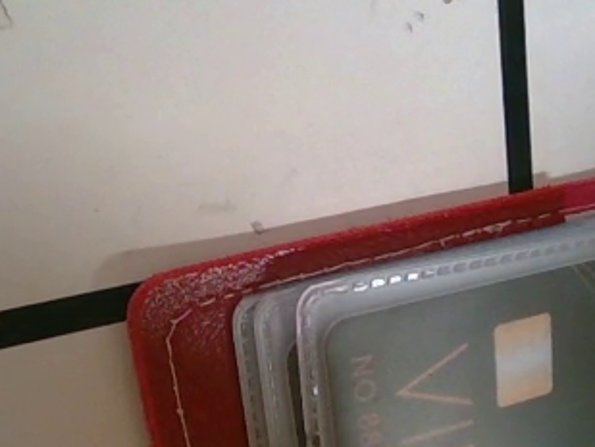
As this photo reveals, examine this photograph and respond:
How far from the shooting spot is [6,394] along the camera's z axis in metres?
0.08

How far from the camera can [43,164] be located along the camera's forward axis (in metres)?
0.08

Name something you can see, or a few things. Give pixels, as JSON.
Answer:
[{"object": "clear sleeve", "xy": [276, 420]}]

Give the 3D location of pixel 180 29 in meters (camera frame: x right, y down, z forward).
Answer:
(-0.012, -0.020, 0.082)

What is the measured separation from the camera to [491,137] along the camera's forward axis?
98 mm

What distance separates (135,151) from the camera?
0.269 ft

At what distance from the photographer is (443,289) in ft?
0.29

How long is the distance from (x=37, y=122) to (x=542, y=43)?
0.204ft

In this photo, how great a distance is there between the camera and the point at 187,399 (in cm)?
8.4

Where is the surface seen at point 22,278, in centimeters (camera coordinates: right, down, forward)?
(-2.8, 0.6, 7.9)

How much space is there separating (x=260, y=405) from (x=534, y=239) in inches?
1.56

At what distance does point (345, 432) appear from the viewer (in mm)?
86

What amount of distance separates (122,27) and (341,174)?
0.03 meters

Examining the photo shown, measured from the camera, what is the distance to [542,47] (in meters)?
0.10
